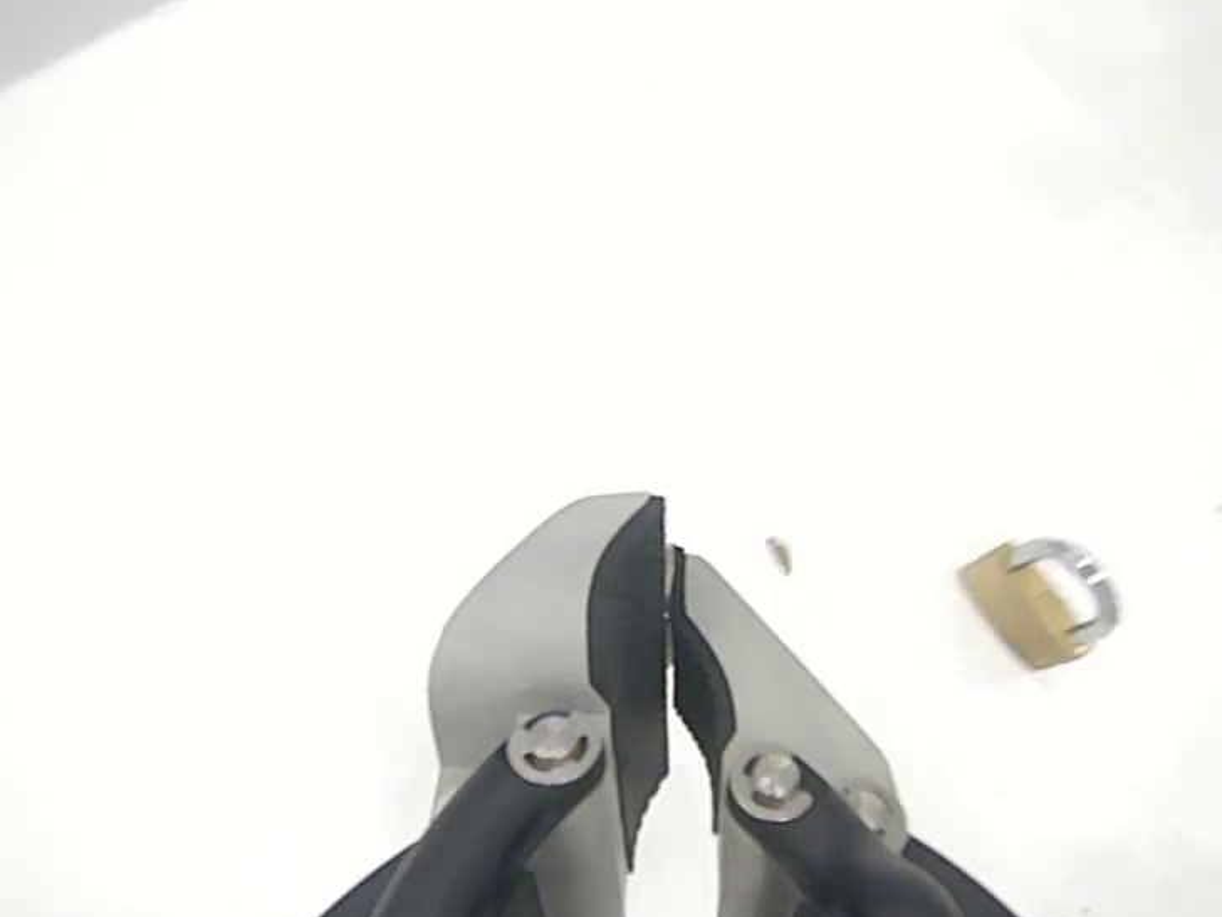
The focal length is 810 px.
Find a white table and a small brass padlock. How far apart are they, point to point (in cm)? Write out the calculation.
White table: pixel (380, 183), depth ≈ 31.3 cm
Small brass padlock: pixel (1038, 603), depth ≈ 26.2 cm
Gap in the image plane ≈ 28.9 cm
Depth gap = 31.3 − 26.2 = 5.1 cm
Total distance = √(gap in the image plane² + depth gap²) = √(28.9² + 5.1²) = 29.3 cm
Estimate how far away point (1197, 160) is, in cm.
35.2
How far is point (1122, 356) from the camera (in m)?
0.324
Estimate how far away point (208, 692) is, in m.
0.259
